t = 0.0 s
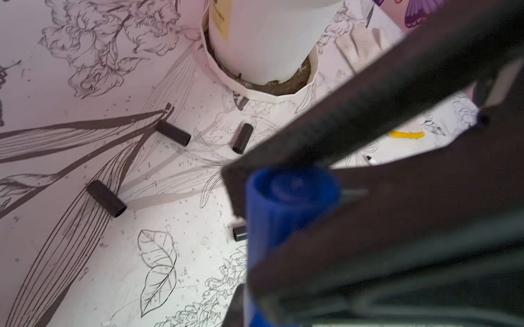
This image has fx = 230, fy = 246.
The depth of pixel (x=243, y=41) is 254 mm.
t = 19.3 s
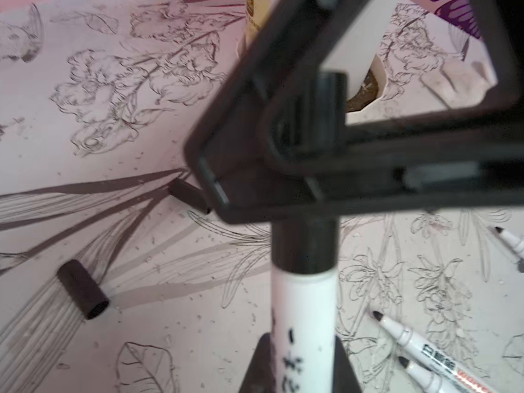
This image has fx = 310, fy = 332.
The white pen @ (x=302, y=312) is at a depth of 62 mm.
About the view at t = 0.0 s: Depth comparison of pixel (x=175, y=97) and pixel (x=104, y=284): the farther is pixel (x=175, y=97).
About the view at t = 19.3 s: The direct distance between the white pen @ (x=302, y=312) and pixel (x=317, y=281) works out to 7 mm.
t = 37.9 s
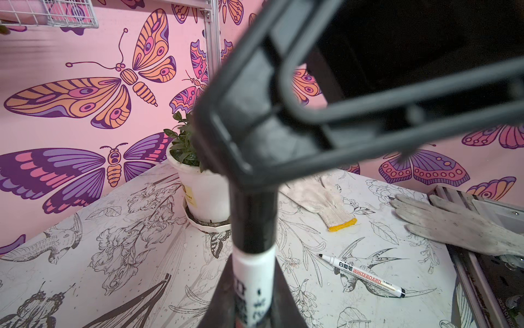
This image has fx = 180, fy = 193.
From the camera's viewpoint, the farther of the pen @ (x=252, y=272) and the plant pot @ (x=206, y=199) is the plant pot.
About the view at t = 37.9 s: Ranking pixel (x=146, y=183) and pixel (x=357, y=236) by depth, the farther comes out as pixel (x=146, y=183).
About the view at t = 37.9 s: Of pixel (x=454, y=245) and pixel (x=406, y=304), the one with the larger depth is pixel (x=454, y=245).
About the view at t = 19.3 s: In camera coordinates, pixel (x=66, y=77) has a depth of 308 mm.
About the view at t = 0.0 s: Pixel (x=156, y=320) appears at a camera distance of 198 mm.
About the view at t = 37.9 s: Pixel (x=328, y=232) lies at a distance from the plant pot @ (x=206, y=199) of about 251 mm.
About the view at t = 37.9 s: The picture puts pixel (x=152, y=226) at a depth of 378 mm.
